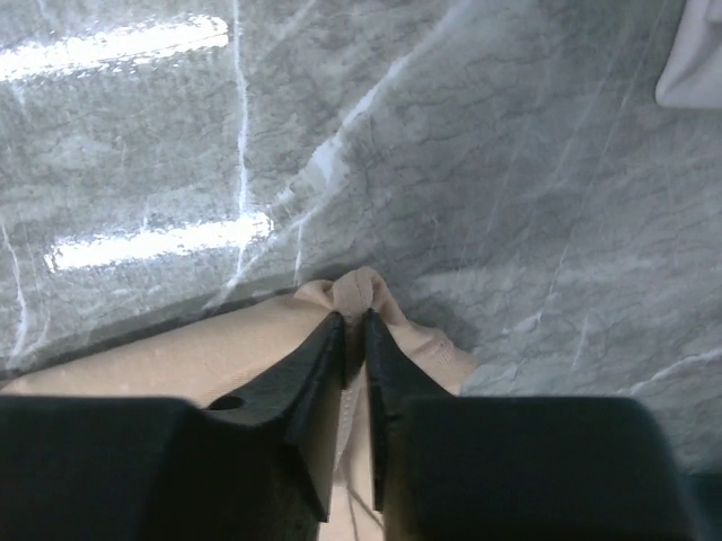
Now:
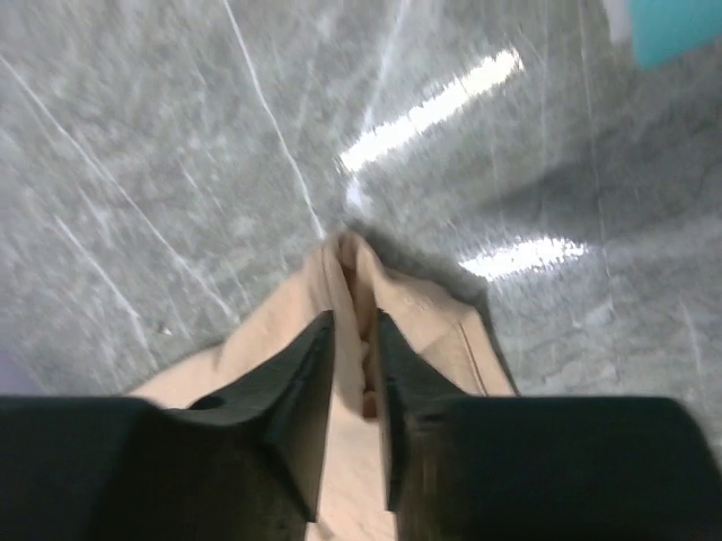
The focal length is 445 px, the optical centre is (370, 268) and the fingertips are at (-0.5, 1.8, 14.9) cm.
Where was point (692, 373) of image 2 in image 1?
[566, 370]
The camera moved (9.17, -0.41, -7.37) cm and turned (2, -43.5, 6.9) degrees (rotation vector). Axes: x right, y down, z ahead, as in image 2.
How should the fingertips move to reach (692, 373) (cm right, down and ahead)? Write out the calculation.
Same point in image 1: (566, 370)
Lens distortion: small
With the camera's turn undone = (566, 370) rotated by (-2, 43.5, -6.9) degrees = (1495, 445)
Disparity in x = 1495 - 692 = 803 px
Pixels from centre = 1495 - 370 = 1125 px
Depth = (focal length × move right - pixels from centre × move ahead) / disparity = (445 × 9.17 - 1125 × (-7.37)) / 803 = (4080.65 - (-8291.25)) / 803 = 12371.9 / 803 = 15.4 cm
Right of the camera ≈ 11.3 cm
Down from the camera ≈ 3.7 cm
From the fingertips = (right, down, depth) - fingertips = (11.3, 3.7, 15.4) - (-0.5, 1.8, 14.9) = (11.8, 1.9, 0.5) cm
Is that point where the fingertips would close? no
